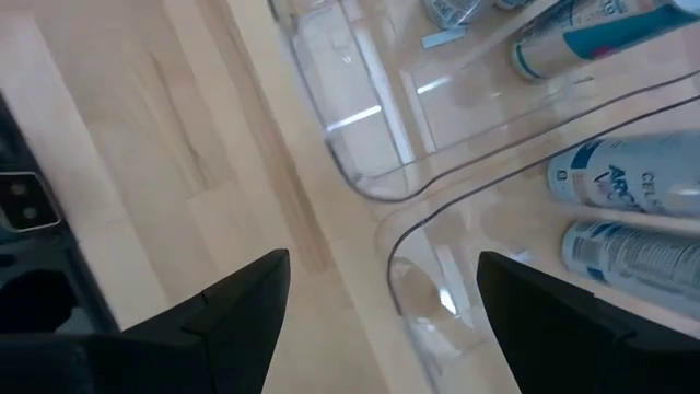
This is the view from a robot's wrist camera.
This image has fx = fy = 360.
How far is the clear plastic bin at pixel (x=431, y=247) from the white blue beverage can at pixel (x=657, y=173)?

16.6cm

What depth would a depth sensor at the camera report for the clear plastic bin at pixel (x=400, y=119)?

30.4cm

